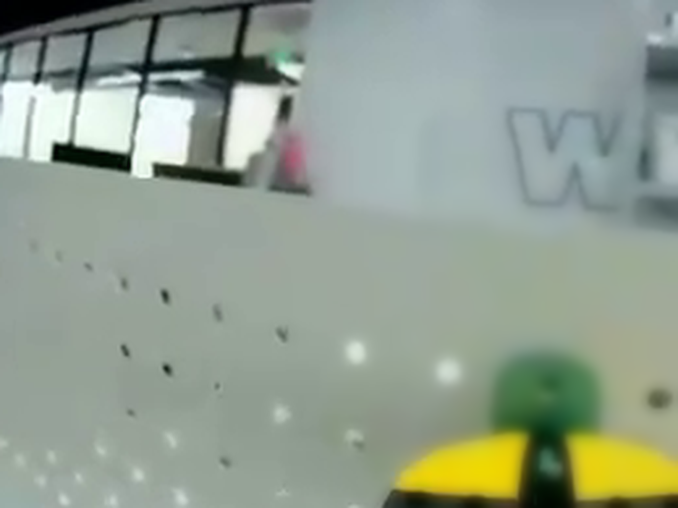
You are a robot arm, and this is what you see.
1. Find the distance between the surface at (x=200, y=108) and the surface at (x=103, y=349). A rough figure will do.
4.0 metres
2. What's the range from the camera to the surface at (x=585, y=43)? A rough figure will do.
2.2 metres
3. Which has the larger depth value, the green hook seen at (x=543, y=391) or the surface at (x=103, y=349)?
the surface at (x=103, y=349)
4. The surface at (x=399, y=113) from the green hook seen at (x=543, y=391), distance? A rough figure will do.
2.5 metres
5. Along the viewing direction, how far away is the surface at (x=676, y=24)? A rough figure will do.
1.6 metres
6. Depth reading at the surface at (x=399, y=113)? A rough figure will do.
2.5 metres
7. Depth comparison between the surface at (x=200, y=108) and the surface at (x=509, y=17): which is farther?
the surface at (x=200, y=108)
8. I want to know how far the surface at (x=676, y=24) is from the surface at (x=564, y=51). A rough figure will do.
0.7 metres
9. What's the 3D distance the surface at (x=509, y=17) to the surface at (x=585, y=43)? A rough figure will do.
0.4 metres
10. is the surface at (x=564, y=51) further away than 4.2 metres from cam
no
